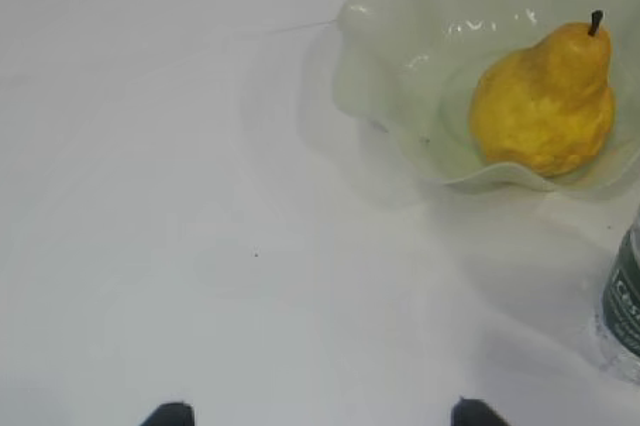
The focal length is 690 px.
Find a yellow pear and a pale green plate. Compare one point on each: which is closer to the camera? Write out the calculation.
Yellow pear: pixel (542, 110), depth ≈ 34.9 cm
Pale green plate: pixel (436, 16), depth ≈ 45.3 cm
Comparison: 34.9 < 45.3
Answer: yellow pear
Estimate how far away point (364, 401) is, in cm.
34.2
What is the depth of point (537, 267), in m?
0.366
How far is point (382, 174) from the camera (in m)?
0.414
